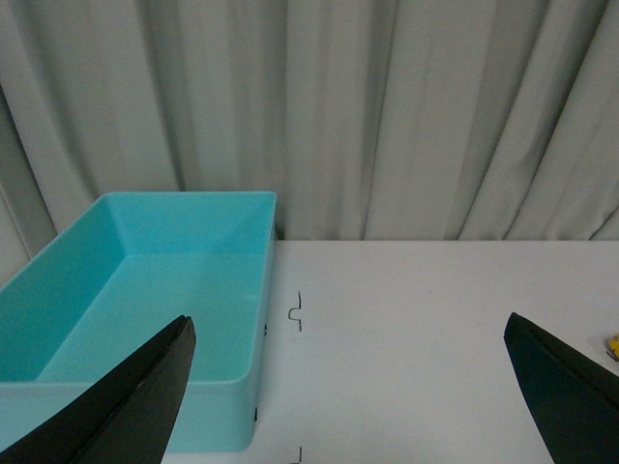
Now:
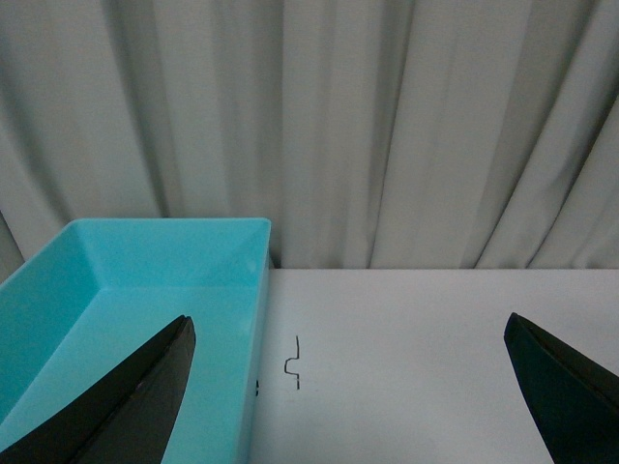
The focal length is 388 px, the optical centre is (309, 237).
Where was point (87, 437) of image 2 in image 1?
on the gripper
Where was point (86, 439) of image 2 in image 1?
on the gripper
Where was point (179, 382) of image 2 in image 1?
on the gripper
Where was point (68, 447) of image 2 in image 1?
on the gripper
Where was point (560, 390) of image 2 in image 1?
on the gripper
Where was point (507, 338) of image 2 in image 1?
on the gripper
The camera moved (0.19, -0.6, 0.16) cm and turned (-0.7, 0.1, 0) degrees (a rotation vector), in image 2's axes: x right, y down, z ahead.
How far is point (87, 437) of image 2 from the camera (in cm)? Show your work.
In image 1: it moves with the camera, so can't triangulate
Depth by eye ≈ 6.1 cm
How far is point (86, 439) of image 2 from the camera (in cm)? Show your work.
In image 1: it moves with the camera, so can't triangulate
Depth by eye ≈ 6.1 cm
